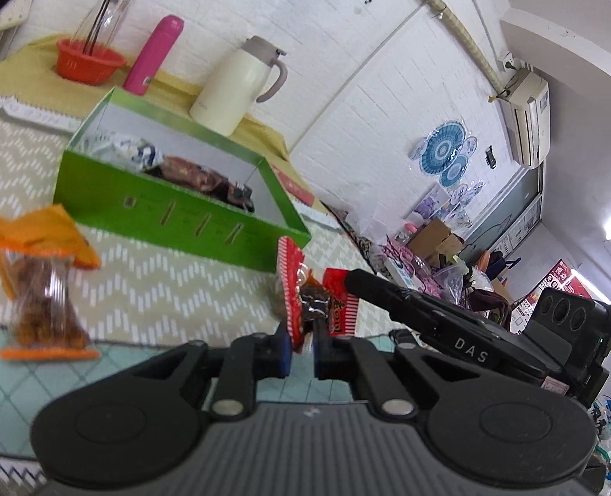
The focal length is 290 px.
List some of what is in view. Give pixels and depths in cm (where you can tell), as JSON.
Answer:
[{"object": "orange snack bag", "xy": [40, 290]}, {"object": "green box", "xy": [176, 212], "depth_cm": 24.3}, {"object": "red striped snack packet", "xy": [311, 301]}]

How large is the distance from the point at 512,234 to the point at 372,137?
2.75 m

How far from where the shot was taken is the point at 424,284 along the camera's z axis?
1234mm

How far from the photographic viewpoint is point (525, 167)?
5.200 ft

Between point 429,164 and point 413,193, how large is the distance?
0.18 metres

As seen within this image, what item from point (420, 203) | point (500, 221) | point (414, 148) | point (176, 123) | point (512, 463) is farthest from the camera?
point (500, 221)

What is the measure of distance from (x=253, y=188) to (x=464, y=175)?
1.52 metres

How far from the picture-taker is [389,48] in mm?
766

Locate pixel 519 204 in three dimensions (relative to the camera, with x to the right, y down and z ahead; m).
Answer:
(2.155, -0.455, 2.312)

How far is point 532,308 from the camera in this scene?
79.06 inches

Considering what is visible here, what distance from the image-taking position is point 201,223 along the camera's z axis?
0.26m

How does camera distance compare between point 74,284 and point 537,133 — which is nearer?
point 74,284

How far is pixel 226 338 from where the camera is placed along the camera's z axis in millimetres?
238

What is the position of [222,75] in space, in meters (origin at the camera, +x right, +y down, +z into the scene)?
(-0.200, -0.411, 0.580)

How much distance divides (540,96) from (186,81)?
1.57 metres

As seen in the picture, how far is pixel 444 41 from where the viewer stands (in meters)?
0.80

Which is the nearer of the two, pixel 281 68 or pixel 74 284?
pixel 74 284

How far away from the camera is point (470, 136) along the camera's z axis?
1.27m
